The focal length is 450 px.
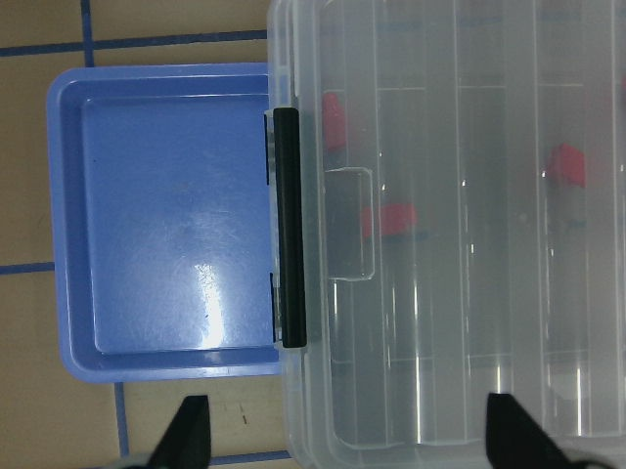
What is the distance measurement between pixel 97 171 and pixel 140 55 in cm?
13.7

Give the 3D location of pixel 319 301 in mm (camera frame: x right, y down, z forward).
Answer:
(2, 51, 341)

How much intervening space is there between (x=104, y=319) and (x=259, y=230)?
19.8cm

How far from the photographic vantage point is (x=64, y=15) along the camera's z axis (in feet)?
1.626

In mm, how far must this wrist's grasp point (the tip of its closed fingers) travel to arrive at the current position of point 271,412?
383

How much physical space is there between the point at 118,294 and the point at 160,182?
133mm

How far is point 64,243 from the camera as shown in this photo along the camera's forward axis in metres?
0.471

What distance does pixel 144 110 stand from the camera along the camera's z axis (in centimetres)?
49.7

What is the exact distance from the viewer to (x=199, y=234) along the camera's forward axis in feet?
1.647

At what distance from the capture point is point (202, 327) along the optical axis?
0.504 m

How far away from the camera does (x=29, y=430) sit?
1.647ft

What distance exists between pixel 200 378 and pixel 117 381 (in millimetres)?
85

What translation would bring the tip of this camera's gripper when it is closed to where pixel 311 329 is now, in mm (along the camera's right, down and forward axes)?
(-16, 14, 180)

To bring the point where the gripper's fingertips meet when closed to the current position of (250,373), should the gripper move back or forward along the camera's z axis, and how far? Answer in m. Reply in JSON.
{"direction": "forward", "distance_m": 0.325}

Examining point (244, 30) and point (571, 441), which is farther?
point (244, 30)

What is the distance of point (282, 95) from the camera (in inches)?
13.30

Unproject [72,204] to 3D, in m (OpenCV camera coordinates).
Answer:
(-0.260, -0.031, 0.481)

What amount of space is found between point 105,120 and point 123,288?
0.186m

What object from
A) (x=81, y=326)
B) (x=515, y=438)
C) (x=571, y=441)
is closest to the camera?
(x=515, y=438)

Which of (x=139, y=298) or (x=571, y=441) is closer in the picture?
(x=571, y=441)

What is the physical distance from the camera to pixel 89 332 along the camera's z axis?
0.494 metres

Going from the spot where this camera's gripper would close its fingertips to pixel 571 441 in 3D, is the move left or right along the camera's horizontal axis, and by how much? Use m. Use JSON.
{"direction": "right", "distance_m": 0.198}

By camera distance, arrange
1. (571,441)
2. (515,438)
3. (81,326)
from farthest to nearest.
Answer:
1. (81,326)
2. (571,441)
3. (515,438)

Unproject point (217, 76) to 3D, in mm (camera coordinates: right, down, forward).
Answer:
(-105, -166, 477)

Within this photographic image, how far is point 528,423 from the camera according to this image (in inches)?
4.84

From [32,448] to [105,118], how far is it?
37.8 cm

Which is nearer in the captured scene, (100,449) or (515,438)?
(515,438)
